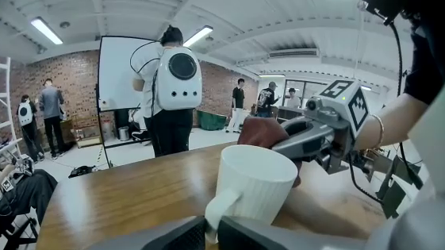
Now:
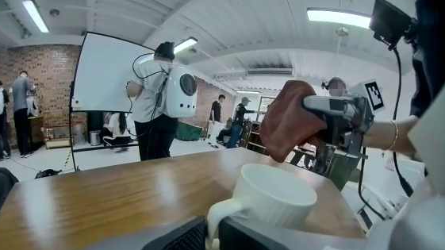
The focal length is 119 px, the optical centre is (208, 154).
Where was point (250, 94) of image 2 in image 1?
[274, 77]
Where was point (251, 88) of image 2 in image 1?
[274, 71]
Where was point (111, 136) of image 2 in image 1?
[139, 130]
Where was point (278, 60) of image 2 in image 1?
[300, 40]
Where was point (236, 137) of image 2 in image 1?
hidden
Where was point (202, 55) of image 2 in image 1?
[220, 42]
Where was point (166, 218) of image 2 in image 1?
[206, 204]
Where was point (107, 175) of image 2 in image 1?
[147, 167]
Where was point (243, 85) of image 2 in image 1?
[265, 68]
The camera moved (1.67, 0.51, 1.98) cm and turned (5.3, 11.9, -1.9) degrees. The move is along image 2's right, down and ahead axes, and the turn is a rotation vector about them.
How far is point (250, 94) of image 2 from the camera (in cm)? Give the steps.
In image 1: (274, 77)
Lens distortion: too large to triangulate
Depth ≈ 450.8 cm
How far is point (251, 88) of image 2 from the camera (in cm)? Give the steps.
In image 1: (274, 71)
Lens distortion: too large to triangulate
Depth ≈ 439.4 cm
